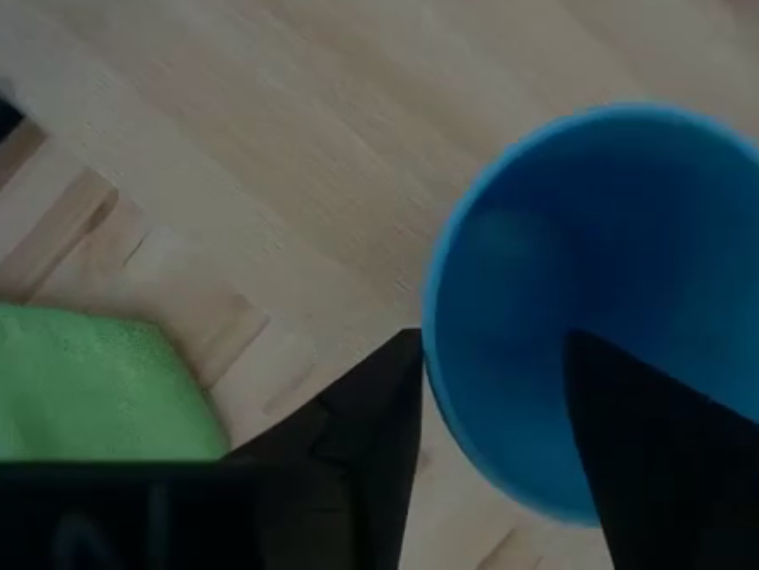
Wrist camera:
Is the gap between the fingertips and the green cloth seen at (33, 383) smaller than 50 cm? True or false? True.
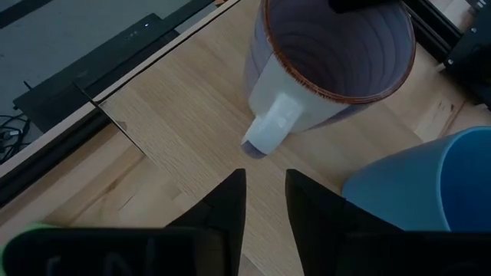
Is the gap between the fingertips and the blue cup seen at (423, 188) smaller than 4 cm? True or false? False.
